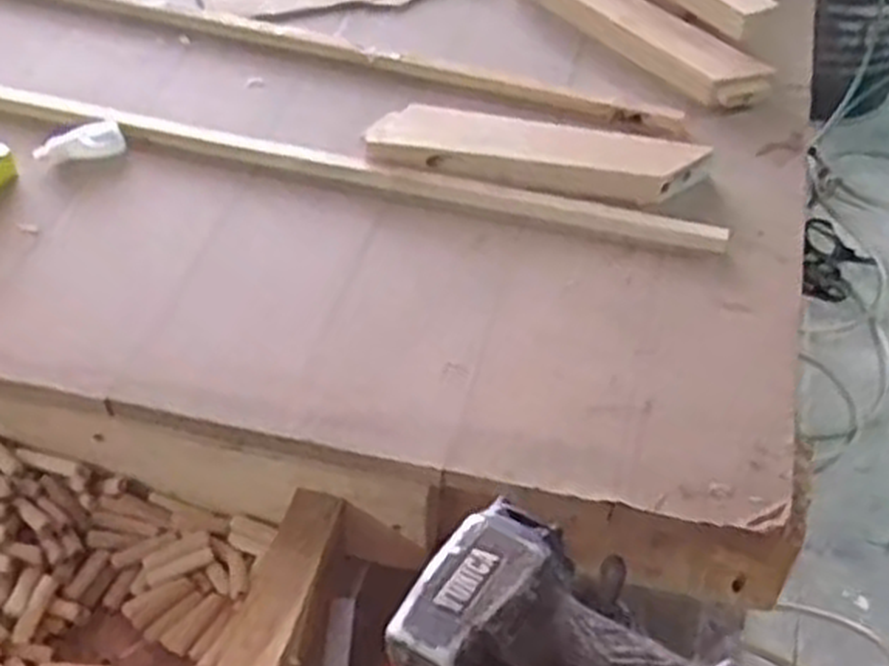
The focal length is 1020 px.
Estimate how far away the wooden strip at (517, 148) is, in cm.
89.9
